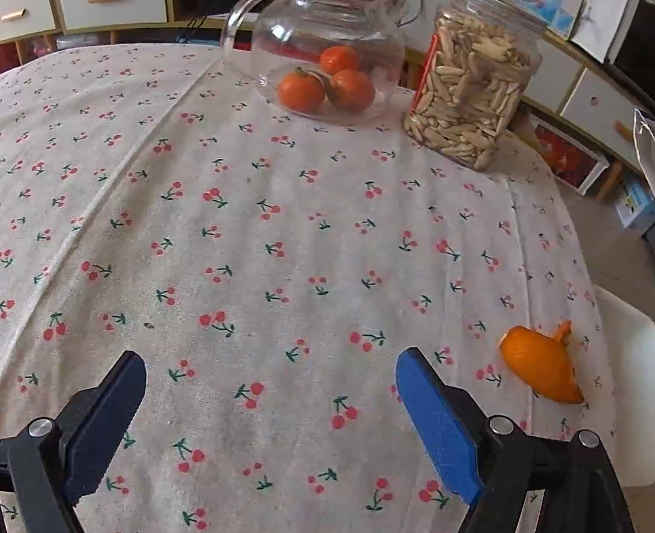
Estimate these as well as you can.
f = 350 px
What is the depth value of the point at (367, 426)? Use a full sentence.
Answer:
From the lens, the point at (367, 426) is about 15.8 centimetres away.
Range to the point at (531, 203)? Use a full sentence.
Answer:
The point at (531, 203) sits 27.7 centimetres from the camera.
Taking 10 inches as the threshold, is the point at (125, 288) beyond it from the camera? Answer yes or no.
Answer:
no
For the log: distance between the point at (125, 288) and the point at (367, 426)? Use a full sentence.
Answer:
distance from the point at (125, 288) to the point at (367, 426) is roughly 14.8 centimetres
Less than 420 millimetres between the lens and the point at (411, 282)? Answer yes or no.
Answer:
yes
